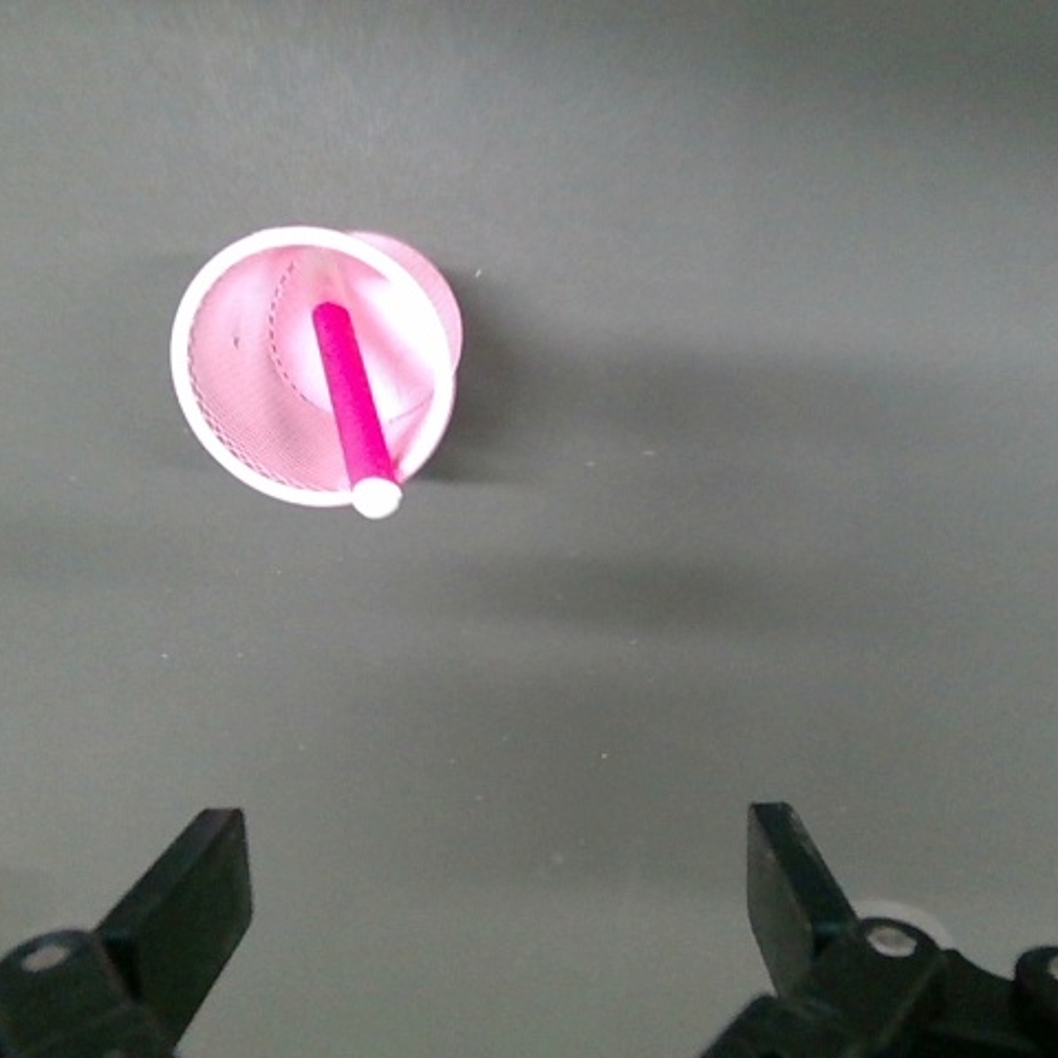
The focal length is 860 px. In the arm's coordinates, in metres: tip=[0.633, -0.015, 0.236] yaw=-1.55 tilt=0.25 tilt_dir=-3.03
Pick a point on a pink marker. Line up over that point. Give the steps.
Pink marker: at (351, 395)
Where the gripper would land: (519, 501)
Error right in the image ≈ -0.054 m
Error up in the image ≈ 0.065 m
Image right, in the arm's axes = (cos(yaw), sin(yaw)) = (cos(-1.55), sin(-1.55)) = (0.021, -1.000)
Image up, in the arm's axes = (-sin(yaw), cos(yaw)) = (1.000, 0.021)
Move = error right × image right + error up × image up = -0.054 × (0.021, -1.000) + 0.065 × (1.000, 0.021) = (0.064, 0.055) m
Goal = tip + move = (0.633, -0.015) + (0.064, 0.055) = (0.697, 0.040) m
Distance to move = √(0.064² + 0.055²) = 0.084 m
Already lined up (within 0.02 m)? 0.084 ≥ 0.02, so no
